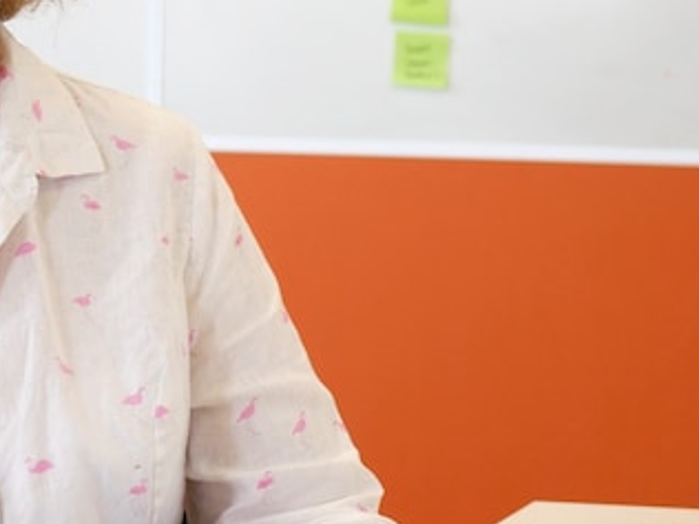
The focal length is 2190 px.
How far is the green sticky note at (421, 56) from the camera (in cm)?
339.5
